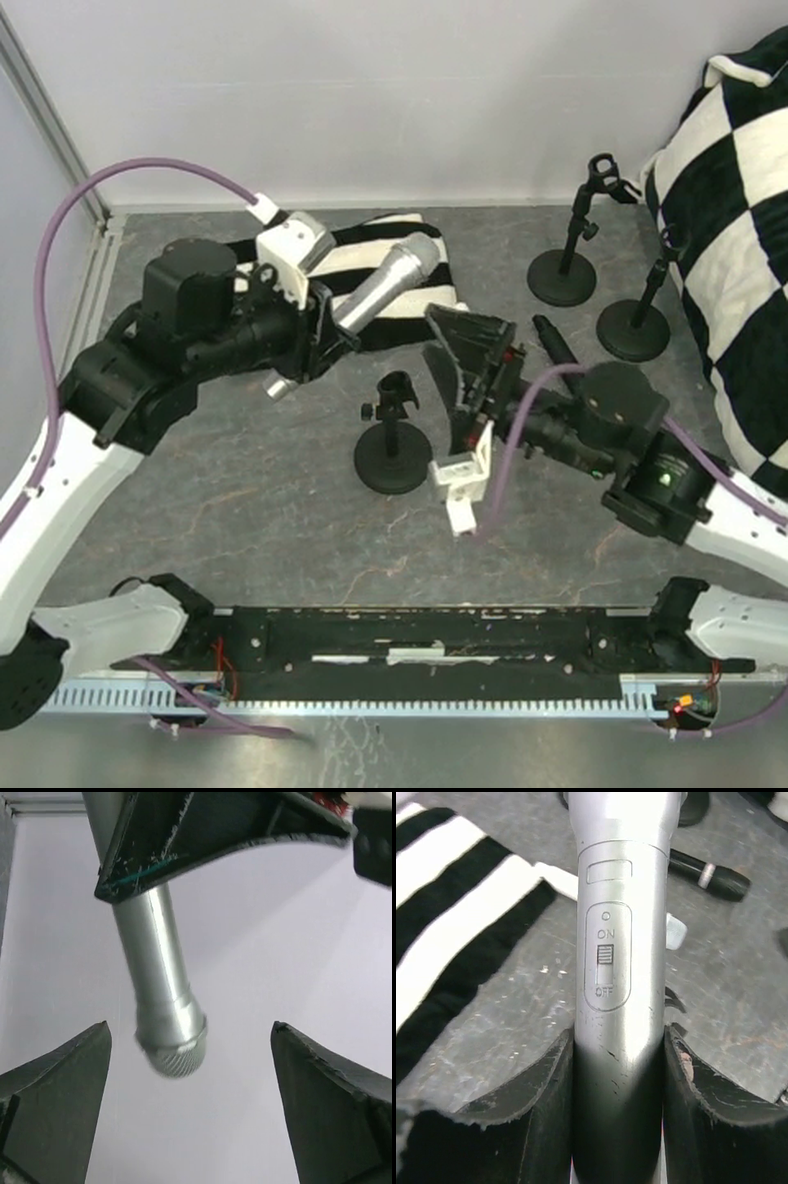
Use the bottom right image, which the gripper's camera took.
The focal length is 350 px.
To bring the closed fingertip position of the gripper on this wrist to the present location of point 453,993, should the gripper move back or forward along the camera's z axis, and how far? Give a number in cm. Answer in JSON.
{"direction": "forward", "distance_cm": 30.8}

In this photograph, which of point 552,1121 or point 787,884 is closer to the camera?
point 552,1121

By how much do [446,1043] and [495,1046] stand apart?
0.060 metres

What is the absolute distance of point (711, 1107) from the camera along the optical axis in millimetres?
66

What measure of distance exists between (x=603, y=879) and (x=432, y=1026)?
0.393 metres

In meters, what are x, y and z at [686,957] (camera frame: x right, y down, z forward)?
(0.139, -0.045, 0.510)

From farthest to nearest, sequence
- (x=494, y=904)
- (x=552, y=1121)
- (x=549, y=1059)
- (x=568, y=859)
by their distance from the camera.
(x=568, y=859) → (x=494, y=904) → (x=549, y=1059) → (x=552, y=1121)

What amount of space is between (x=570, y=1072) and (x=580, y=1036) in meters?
0.015

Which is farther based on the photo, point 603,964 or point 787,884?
point 787,884

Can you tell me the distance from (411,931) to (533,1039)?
0.206 meters

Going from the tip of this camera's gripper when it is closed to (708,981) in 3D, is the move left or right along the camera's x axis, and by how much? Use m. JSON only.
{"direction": "right", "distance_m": 0.158}

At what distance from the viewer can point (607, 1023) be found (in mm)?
117

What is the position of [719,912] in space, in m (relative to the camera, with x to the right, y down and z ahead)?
(0.198, -0.117, 0.532)

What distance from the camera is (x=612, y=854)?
12.2 cm

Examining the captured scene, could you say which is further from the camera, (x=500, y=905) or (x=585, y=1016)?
(x=500, y=905)

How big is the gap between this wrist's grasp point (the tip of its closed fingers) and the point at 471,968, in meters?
0.351

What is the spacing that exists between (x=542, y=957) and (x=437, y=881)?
0.171 m

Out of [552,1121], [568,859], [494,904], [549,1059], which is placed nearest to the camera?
[552,1121]

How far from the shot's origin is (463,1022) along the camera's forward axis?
0.473m

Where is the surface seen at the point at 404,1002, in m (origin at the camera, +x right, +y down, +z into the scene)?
(-0.228, 0.018, 0.451)

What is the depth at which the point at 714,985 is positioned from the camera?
0.499 meters

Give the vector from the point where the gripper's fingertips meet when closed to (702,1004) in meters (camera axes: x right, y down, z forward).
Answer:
(0.146, 0.005, 0.342)

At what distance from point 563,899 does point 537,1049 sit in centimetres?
22.1

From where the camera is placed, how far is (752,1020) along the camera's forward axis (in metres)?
0.487

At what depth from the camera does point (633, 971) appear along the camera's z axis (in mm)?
118

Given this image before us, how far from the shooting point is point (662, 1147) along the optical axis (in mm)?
122

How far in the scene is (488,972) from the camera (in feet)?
1.548
